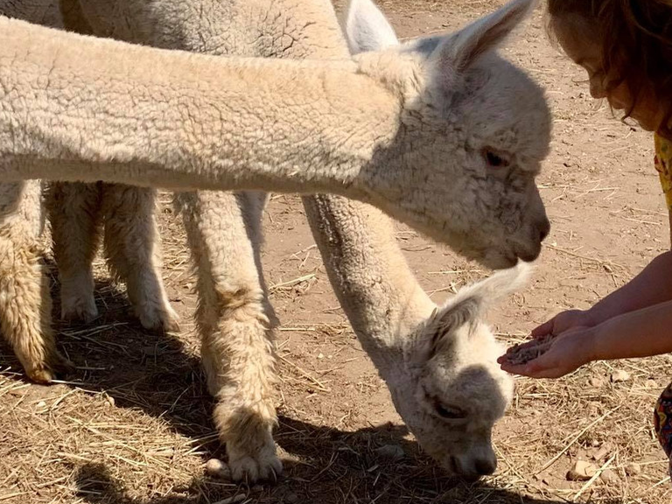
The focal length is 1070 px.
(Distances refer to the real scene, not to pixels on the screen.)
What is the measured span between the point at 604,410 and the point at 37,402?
86.4 inches

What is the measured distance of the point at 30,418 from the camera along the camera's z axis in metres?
4.08

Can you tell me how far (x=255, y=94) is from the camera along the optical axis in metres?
2.44

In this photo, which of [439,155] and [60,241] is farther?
[60,241]

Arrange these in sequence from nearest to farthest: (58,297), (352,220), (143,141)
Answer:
(143,141) → (352,220) → (58,297)

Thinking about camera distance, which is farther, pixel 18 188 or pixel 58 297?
pixel 58 297

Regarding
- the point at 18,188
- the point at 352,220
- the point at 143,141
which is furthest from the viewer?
the point at 18,188

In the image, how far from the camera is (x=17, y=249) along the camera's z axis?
4.24 meters

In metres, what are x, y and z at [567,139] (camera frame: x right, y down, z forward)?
(1.41, -0.69, 6.51)

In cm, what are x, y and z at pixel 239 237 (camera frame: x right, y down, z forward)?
(-35, -5, 383)

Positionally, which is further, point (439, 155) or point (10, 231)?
point (10, 231)

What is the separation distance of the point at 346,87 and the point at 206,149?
14.0 inches

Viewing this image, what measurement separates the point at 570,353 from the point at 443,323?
33.8 inches

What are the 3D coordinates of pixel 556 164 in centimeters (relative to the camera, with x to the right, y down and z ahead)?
(128, -51, 619)

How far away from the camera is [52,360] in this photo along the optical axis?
14.3 feet

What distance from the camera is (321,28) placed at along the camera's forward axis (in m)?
3.67

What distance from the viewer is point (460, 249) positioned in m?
2.68

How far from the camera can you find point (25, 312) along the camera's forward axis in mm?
4287

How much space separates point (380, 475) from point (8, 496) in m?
1.27

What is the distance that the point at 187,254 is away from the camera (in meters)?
5.58

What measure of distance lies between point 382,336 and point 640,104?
4.58 feet

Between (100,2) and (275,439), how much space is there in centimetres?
185

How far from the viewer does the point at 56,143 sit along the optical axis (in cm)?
244
